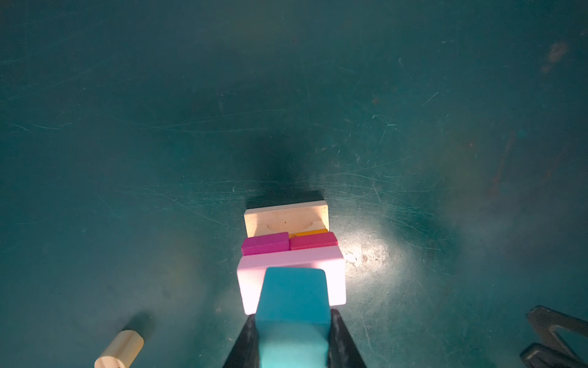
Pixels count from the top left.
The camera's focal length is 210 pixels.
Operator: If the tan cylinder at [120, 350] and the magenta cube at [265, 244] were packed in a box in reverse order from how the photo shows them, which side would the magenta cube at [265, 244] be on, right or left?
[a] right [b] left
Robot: b
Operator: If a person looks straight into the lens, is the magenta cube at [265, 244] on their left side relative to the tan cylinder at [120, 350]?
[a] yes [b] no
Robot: a
